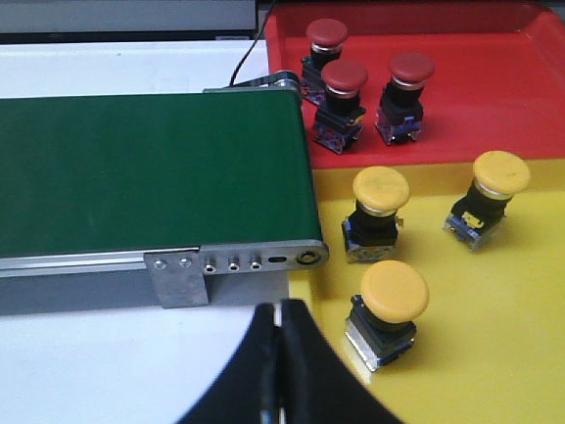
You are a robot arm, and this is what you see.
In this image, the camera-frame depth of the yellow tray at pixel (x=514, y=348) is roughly 33 cm.
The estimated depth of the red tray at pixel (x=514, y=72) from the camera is 53 cm.
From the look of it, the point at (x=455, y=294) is 35 cm from the camera.
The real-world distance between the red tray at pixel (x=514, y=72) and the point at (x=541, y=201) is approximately 19 cm.
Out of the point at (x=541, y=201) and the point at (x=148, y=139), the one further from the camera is the point at (x=541, y=201).
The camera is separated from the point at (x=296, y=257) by 30 cm.
